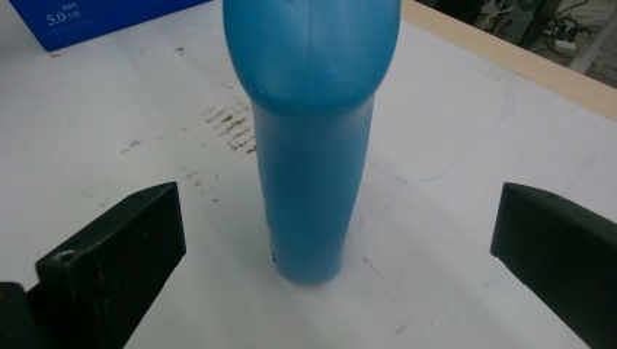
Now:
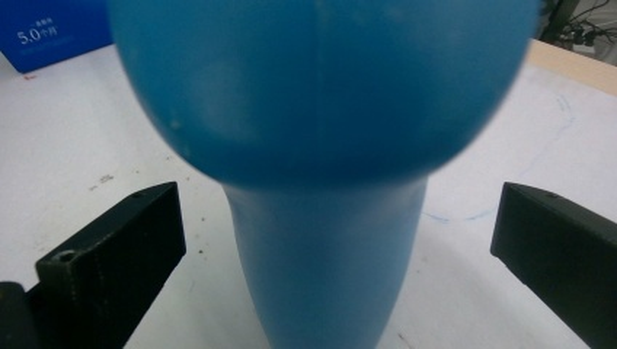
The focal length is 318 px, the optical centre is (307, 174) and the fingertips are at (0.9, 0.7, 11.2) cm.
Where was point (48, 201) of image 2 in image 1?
[88, 160]
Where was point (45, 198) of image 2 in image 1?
[86, 158]
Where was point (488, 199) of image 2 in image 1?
[439, 166]
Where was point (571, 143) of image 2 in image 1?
[510, 126]
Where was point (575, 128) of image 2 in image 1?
[516, 116]
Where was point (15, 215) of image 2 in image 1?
[62, 171]
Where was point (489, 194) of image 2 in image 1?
[440, 161]
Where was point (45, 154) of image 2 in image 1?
[80, 123]
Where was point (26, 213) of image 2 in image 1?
[72, 169]
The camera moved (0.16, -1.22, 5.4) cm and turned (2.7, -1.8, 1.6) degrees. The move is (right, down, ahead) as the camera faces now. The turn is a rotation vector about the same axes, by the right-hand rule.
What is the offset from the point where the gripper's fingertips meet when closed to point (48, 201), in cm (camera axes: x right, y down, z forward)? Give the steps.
In image 1: (88, 160)
Lens distortion: small
With the camera's turn undone = (88, 160) rotated by (-2.7, 1.8, -1.6) degrees = (102, 181)
Disparity in x = 102 - 48 = 54 px
Pixels from centre = 102 - 307 = -205 px
Depth = (focal length * move right - pixels from centre * move ahead) / disparity = (318 * 0.16 - (-205) * 5.4) / 54 = (50.88 - (-1107)) / 54 = 1157.88 / 54 = 21.4 cm
Right of the camera ≈ -17.7 cm
Down from the camera ≈ 1.9 cm
Offset = (right, down, depth) - fingertips = (-17.7, 1.9, 21.4) - (0.9, 0.7, 11.2) = (-18.6, 1.2, 10.2) cm
Between the fingers? no
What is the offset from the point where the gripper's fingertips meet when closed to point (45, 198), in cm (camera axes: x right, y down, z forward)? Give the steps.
In image 1: (86, 158)
Lens distortion: small
With the camera's turn undone = (86, 158) rotated by (-2.7, 1.8, -1.6) degrees = (101, 179)
Disparity in x = 101 - 45 = 56 px
Pixels from centre = 101 - 307 = -206 px
Depth = (focal length * move right - pixels from centre * move ahead) / disparity = (318 * 0.16 - (-206) * 5.4) / 56 = (50.88 - (-1112.4)) / 56 = 1163.28 / 56 = 20.8 cm
Right of the camera ≈ -17.4 cm
Down from the camera ≈ 1.6 cm
Offset = (right, down, depth) - fingertips = (-17.4, 1.6, 20.8) - (0.9, 0.7, 11.2) = (-18.3, 0.9, 9.6) cm
Between the fingers? no
